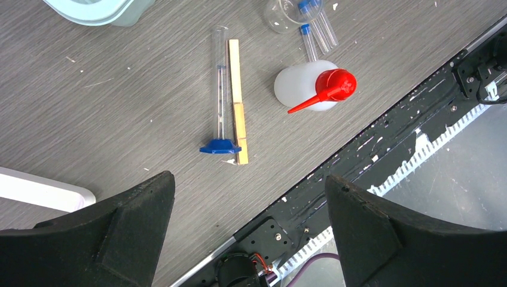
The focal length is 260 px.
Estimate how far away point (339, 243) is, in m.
0.122
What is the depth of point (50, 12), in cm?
30.3
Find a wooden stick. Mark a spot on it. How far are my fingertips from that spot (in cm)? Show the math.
Where the fingertips would meet: at (249, 176), depth ≈ 14.9 cm
Wooden stick: at (240, 128), depth ≈ 36.8 cm
Forward = object depth - fingertip depth = 36.8 - 14.9 = 21.9 cm
Right of the fingertips ≈ -1.6 cm
Down from the fingertips ≈ -4.2 cm
Straight-line distance = √(forward² + right² + down²) = √(21.9² + (-1.6)² + (-4.2)²) = 22.4 cm
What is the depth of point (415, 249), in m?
0.066
